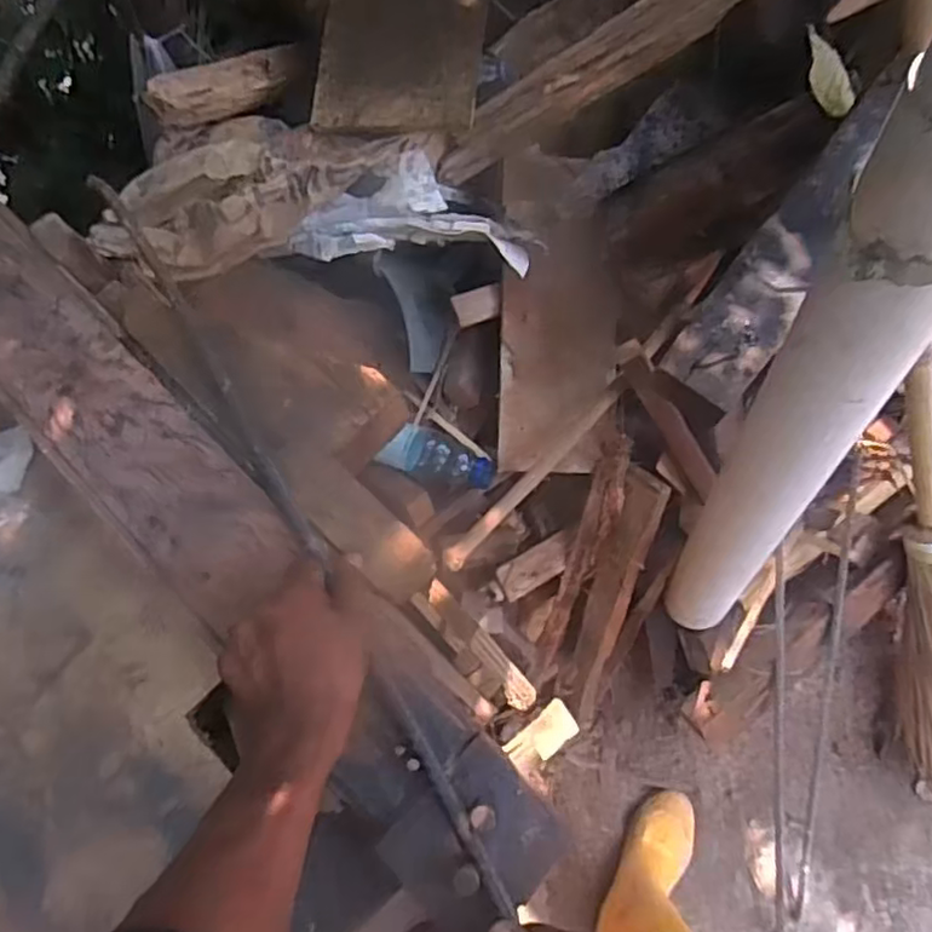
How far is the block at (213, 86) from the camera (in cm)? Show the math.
Opposite edges: (144, 104), (302, 64)
Physical size ~ 20.3 cm
Size in the image = sqrt((302 - 144)**2 + (104 - 64)**2) = 163 px
Focal length ~ 760 px
Distance from the camera = focal length * physical size / size in the image = 760 * 20.3 / 163 = 94.7 cm
